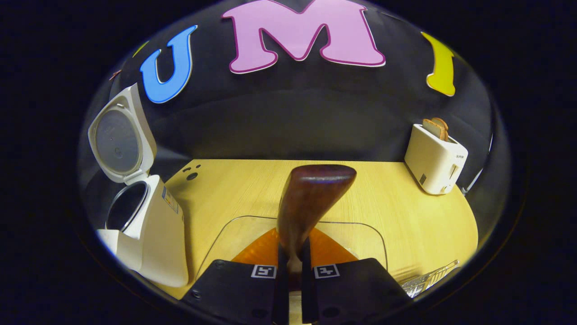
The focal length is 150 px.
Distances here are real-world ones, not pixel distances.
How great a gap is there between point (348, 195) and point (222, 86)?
450 millimetres

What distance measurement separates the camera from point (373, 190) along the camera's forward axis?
1.058ft

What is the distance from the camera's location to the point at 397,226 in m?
0.212

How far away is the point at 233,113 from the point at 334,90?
0.284 meters

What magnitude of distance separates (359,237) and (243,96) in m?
0.451

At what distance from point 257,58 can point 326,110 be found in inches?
8.91

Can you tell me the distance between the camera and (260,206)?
337mm

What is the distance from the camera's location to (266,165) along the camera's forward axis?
506 millimetres

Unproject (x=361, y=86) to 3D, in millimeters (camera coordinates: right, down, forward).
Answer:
(174, -219, 265)

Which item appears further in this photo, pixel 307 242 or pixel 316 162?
pixel 316 162

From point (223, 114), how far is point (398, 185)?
558 millimetres

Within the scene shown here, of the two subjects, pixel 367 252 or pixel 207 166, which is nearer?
pixel 367 252

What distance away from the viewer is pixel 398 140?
0.370m

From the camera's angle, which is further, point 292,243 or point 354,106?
point 354,106

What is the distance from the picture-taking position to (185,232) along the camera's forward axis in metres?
0.256

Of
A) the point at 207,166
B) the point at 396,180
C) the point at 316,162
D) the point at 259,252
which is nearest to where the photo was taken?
the point at 259,252

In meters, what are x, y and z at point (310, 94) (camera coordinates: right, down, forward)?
(0.052, -0.198, 0.307)

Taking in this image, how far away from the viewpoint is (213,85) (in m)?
0.288

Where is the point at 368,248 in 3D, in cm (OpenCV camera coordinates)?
(14.1, 16.6, 19.2)

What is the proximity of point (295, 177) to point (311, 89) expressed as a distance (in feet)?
1.018

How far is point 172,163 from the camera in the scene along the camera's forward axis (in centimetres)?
53.7

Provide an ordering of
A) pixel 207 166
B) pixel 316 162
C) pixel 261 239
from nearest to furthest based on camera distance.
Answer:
pixel 261 239 → pixel 316 162 → pixel 207 166

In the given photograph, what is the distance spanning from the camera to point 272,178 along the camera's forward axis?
1.420 ft
